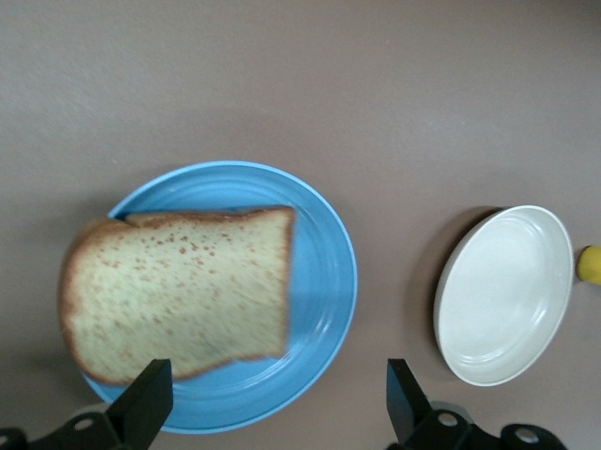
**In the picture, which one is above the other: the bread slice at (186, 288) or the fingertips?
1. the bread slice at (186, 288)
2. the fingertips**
1

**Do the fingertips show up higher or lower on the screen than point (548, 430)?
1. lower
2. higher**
2

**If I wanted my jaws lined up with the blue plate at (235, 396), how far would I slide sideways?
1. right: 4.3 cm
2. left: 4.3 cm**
2

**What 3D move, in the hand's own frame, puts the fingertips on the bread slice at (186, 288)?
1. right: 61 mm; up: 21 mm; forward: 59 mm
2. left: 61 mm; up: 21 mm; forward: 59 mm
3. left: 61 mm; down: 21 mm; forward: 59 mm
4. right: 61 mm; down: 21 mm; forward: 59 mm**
2

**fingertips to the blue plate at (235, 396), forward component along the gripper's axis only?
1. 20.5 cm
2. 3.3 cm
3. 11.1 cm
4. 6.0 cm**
3

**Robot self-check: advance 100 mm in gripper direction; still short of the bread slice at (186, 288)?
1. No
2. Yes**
1

